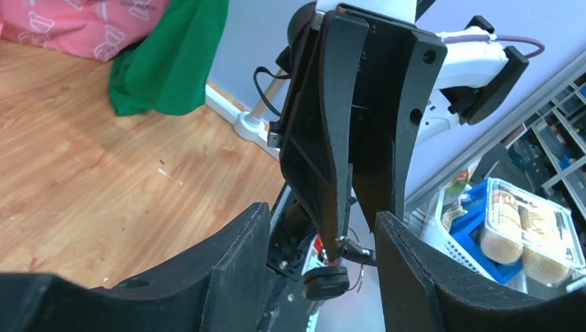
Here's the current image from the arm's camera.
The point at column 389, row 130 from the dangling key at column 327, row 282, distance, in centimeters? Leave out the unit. 8.7
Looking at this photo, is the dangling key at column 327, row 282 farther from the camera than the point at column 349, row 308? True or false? false
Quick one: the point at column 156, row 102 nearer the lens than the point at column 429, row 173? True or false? true
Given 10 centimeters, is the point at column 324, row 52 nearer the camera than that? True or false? false
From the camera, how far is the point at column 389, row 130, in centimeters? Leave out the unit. 20.7
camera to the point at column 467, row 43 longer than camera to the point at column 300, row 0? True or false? false
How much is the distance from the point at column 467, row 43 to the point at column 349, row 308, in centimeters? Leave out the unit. 44.2
